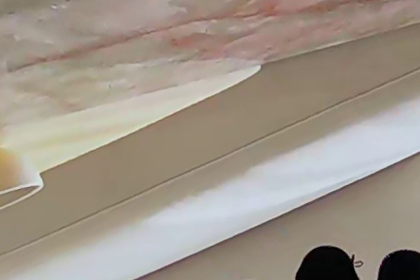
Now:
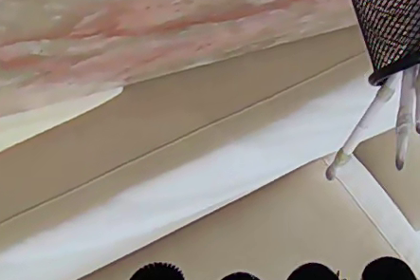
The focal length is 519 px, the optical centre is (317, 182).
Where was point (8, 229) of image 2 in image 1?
[159, 193]
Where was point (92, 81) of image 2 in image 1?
[237, 59]
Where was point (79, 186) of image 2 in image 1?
[221, 157]
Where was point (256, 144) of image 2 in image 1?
[385, 124]
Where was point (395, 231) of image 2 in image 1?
out of view
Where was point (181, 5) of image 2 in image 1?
out of view
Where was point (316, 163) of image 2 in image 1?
out of view
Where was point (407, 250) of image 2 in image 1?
out of view
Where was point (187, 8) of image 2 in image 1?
out of view
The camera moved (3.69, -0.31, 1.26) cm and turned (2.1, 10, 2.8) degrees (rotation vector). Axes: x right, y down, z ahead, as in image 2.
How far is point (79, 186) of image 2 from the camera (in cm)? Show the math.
In image 1: (221, 157)
Lens distortion: small
Corrected for the turn = (221, 157) rotated by (-2.1, -10, -2.8) degrees = (123, 183)
Disparity in x = 123 - 79 = 44 px
Pixels from centre = 123 - 317 = -194 px
Depth = (focal length * move right - pixels from centre * move ahead) / disparity = (519 * 3.69 - (-194) * 1.26) / 44 = (1915.11 - (-244.44)) / 44 = 2159.55 / 44 = 49.1 cm
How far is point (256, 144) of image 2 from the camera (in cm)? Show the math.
In image 1: (385, 124)
Lens distortion: small
Corrected for the turn = (385, 124) rotated by (-2.1, -10, -2.8) degrees = (292, 143)
Disparity in x = 292 - 256 = 36 px
Pixels from centre = 292 - 317 = -25 px
Depth = (focal length * move right - pixels from centre * move ahead) / disparity = (519 * 3.69 - (-25) * 1.26) / 36 = (1915.11 - (-31.5)) / 36 = 1946.61 / 36 = 54.1 cm
